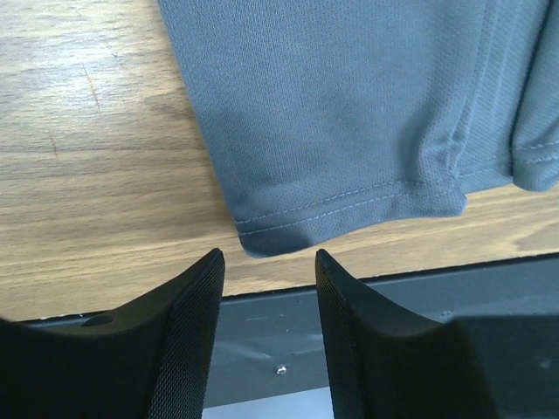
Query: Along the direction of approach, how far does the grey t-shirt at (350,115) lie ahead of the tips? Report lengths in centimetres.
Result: 3.4 centimeters from the fingertips.
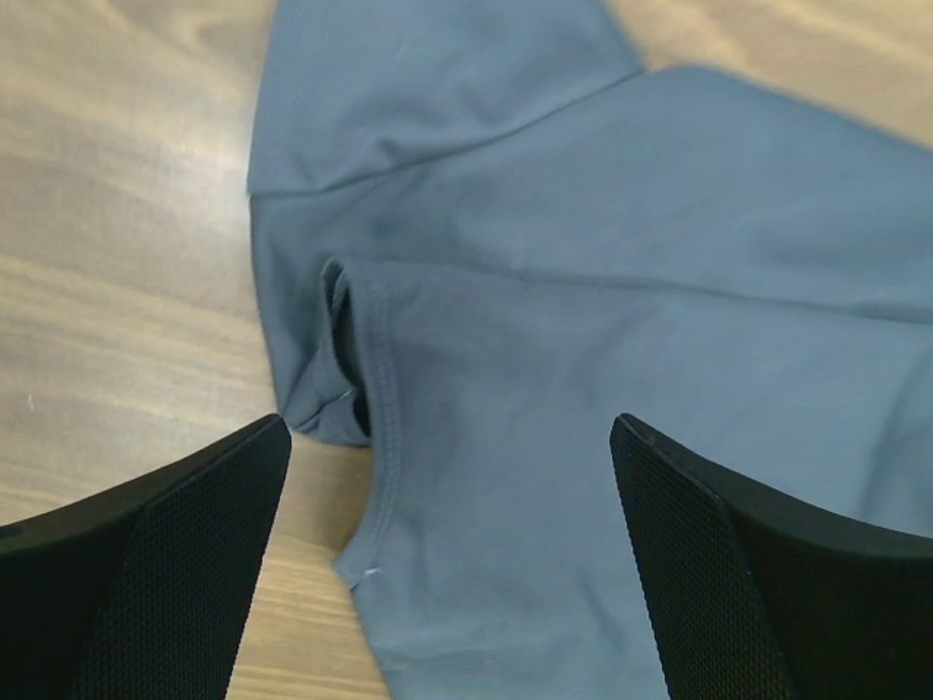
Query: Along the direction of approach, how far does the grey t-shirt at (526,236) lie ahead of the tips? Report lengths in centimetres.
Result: 9.3 centimeters from the fingertips.
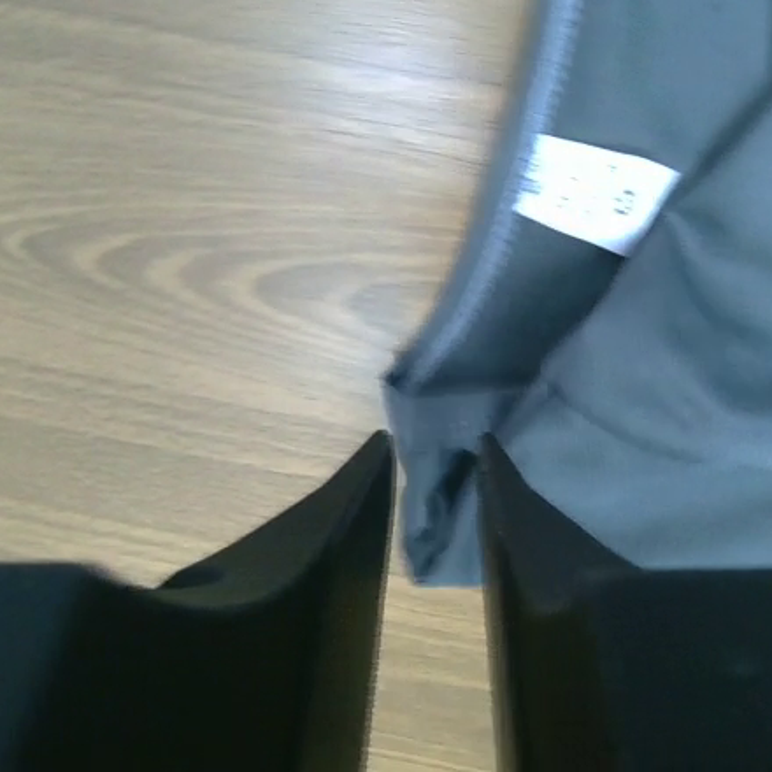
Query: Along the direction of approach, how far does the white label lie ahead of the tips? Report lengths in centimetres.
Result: 6.0 centimeters from the fingertips.
